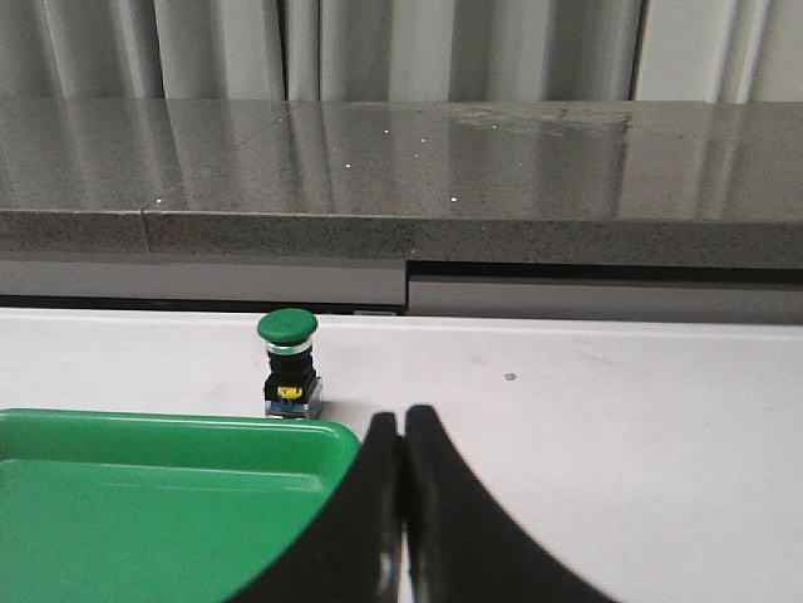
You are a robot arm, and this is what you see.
Find the gripper displacement, left-right and up-down in the camera view, that aligns it with the green tray located at (127, 508). Give it in metres.
Answer:
0.158 to the left / 0.171 down
Is the green cap located at (291, 325) less than 0.4 meters from where the fingers end? Return a boolean.
Answer:
true
Give the depth of the green tray located at (127, 508) relative to the camera. Give it in metres. Just the number.
Answer:
0.354
